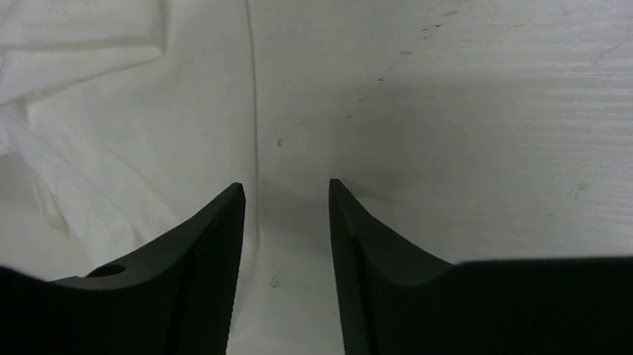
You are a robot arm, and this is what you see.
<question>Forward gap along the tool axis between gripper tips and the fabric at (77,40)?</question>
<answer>about 81 millimetres</answer>
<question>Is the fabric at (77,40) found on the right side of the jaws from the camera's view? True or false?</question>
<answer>false</answer>
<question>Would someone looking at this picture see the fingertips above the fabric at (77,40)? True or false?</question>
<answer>false</answer>
